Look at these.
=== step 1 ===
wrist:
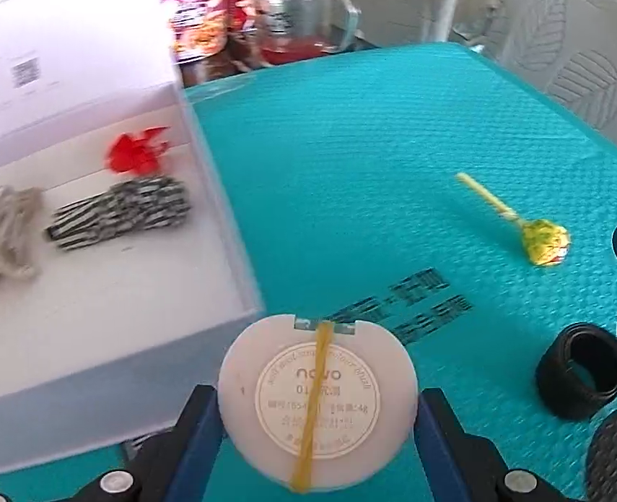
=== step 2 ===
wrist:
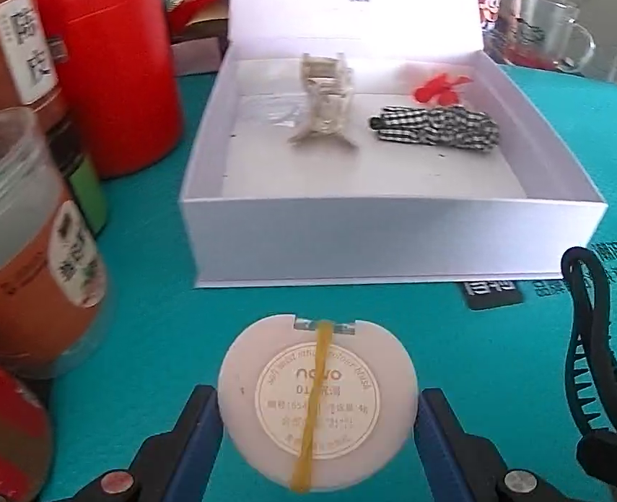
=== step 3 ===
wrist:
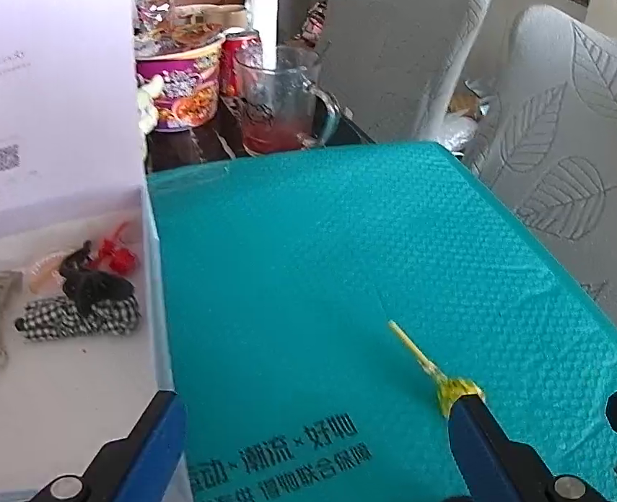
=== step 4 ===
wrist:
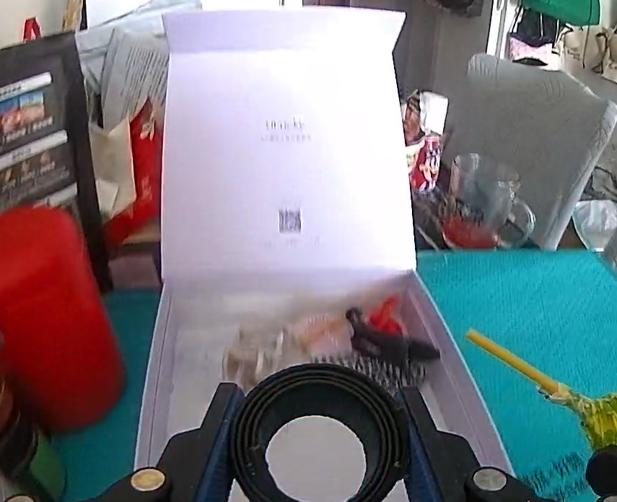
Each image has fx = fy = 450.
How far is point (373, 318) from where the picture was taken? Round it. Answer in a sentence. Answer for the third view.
Point (373, 318) sits 30 cm from the camera.

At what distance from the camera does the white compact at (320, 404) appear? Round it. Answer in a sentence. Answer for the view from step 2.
The camera sees the white compact at (320, 404) at a depth of 11 cm.

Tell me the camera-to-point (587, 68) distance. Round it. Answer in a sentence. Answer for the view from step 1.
In camera coordinates, point (587, 68) has a depth of 41 cm.

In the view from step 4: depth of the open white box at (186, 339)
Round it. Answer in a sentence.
The range from the camera to the open white box at (186, 339) is 37 cm.

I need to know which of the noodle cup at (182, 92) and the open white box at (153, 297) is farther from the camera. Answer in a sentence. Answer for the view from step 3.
Between the open white box at (153, 297) and the noodle cup at (182, 92), the one that lies farther from the camera is the noodle cup.

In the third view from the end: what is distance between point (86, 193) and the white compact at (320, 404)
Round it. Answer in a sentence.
The real-world distance between point (86, 193) and the white compact at (320, 404) is approximately 20 cm.

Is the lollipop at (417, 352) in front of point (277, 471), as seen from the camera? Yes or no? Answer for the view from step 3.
No

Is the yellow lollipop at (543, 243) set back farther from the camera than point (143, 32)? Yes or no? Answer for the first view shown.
No

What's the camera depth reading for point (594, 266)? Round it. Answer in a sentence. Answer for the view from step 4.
Seen from the camera, point (594, 266) lies at a depth of 47 cm.

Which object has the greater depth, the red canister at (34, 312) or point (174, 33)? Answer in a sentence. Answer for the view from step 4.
Given the red canister at (34, 312) and point (174, 33), the farther one from the lens is point (174, 33).

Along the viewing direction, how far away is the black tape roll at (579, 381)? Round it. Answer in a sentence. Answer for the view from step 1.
The estimated depth of the black tape roll at (579, 381) from the camera is 15 cm.

